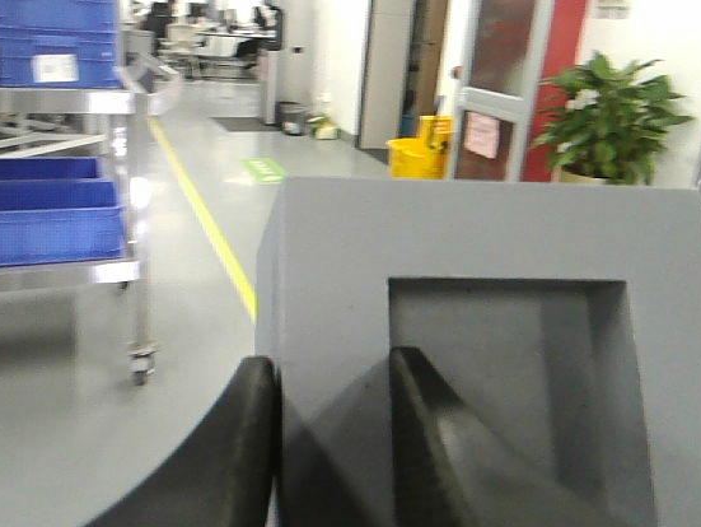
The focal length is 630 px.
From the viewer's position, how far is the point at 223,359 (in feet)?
6.953

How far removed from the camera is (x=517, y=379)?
0.127 meters

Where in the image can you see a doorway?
[514, 73]

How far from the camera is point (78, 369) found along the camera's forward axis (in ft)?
6.532

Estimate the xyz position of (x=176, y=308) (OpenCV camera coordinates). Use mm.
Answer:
(-682, 177, 2444)

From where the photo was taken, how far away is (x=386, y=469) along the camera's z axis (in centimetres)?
11.2

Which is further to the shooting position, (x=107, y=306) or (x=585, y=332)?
(x=107, y=306)

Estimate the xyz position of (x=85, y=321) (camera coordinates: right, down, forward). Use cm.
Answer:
(-97.0, 21.3, 228.7)

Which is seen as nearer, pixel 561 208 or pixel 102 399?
pixel 561 208

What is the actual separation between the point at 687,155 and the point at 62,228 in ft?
7.816

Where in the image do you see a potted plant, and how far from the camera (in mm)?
(610, 117), 2636 mm

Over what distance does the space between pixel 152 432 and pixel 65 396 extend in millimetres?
326

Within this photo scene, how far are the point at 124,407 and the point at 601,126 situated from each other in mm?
2113

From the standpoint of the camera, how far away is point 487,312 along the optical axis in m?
0.128

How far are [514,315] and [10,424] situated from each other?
190.6cm

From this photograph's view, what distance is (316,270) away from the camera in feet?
0.371

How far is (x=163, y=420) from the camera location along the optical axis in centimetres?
178.2

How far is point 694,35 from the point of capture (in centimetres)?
254.6

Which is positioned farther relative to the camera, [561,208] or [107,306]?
[107,306]
